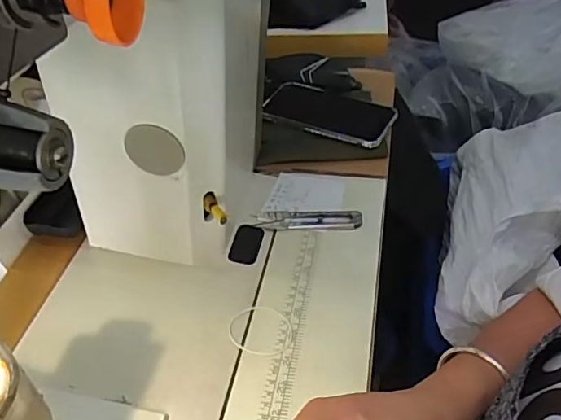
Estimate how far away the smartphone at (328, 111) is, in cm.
63.8
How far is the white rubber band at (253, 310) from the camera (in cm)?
44.8
